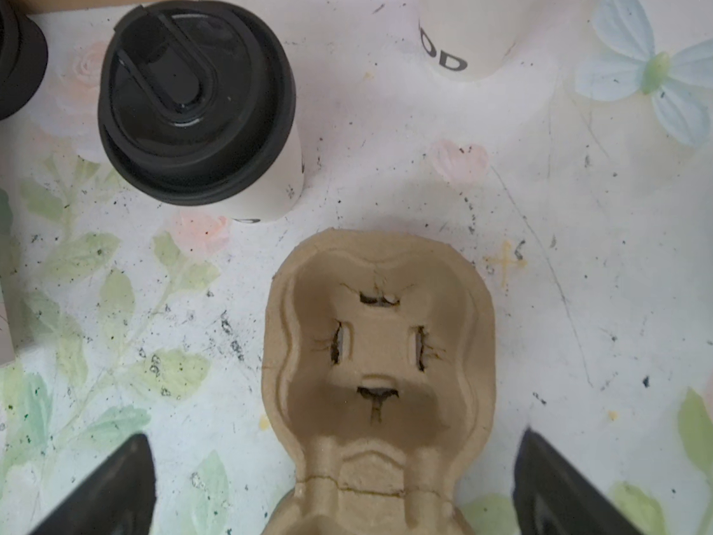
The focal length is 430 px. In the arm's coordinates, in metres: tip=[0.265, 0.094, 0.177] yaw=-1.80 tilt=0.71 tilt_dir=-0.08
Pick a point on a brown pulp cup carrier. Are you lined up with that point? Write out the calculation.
Brown pulp cup carrier: pixel (376, 374)
Where the gripper would land if lowered straight down: (368, 373)
Offset right in the image: about 0.004 m
Offset up in the image: about 0.000 m
Image right, in the arm's axes = (cos(yaw), sin(yaw)) = (cos(-1.80), sin(-1.80)) = (-0.227, -0.974)
Image up, in the arm's axes = (-sin(yaw), cos(yaw)) = (0.974, -0.227)
Move = offset right * image right + offset up * image up = 0.004 * (-0.227, -0.974) + 0.000 * (0.974, -0.227) = (-0.001, -0.004) m
New position = tip + move = (0.265, 0.094) + (-0.001, -0.004) = (0.264, 0.090) m
Distance to move = sqrt((-0.001)^2 + (-0.004)^2) = 0.004 m
Lined up (within 0.02 m)? 0.004 < 0.02, so yes
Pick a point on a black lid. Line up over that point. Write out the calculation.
Black lid: pixel (199, 80)
Where the gripper would land if lowered straight down: (368, 373)
Offset right in the image: about -0.064 m
Offset up in the image: about 0.115 m
Image right, in the arm's axes = (cos(yaw), sin(yaw)) = (cos(-1.80), sin(-1.80)) = (-0.227, -0.974)
Image up, in the arm's axes = (-sin(yaw), cos(yaw)) = (0.974, -0.227)
Move = offset right * image right + offset up * image up = -0.064 * (-0.227, -0.974) + 0.115 * (0.974, -0.227) = (0.127, 0.036) m
New position = tip + move = (0.265, 0.094) + (0.127, 0.036) = (0.392, 0.130) m
Distance to move = sqrt(0.127^2 + 0.036^2) = 0.132 m
Lined up before moving (within 0.02 m)? 0.132 >= 0.02, so no
